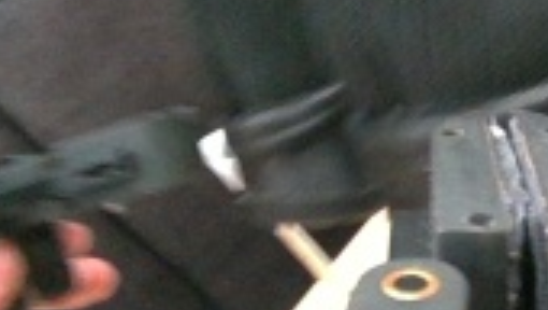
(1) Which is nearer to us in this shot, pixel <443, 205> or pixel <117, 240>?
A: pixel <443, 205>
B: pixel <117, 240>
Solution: A
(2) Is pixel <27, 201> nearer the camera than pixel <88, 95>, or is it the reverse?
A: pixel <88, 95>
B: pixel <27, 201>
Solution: B
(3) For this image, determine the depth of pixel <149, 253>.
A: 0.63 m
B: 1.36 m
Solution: B
